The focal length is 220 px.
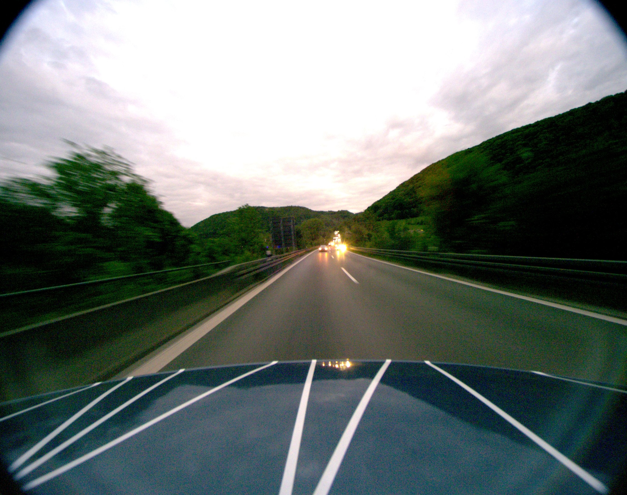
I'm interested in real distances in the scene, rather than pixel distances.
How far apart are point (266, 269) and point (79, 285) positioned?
35.5 ft

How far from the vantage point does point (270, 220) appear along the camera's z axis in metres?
40.9

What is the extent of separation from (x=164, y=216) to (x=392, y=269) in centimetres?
3211

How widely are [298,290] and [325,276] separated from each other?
4.24 meters

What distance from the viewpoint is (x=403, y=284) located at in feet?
30.8

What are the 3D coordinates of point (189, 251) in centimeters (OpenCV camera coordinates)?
(-1381, 18, 2429)

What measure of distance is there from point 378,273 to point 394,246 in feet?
48.1

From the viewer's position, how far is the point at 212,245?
881 inches

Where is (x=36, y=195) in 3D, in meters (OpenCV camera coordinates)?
(-22.31, -4.39, 17.68)

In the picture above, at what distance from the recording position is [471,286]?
8598 millimetres

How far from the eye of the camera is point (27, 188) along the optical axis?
18.8 m

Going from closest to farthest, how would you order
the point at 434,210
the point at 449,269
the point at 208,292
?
1. the point at 208,292
2. the point at 449,269
3. the point at 434,210

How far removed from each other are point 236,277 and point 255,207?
32969 mm

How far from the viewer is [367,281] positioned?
10564mm

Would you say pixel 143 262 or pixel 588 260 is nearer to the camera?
pixel 588 260

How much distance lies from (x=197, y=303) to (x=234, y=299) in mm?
1903

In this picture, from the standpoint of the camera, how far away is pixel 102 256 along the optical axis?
17.2m

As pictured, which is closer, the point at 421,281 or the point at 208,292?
the point at 208,292

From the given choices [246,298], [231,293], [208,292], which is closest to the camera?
[208,292]

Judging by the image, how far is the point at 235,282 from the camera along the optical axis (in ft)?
25.0

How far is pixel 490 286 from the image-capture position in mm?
8018

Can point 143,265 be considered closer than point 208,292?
No

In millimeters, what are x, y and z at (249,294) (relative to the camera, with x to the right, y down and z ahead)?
(-2384, 1611, 8069)
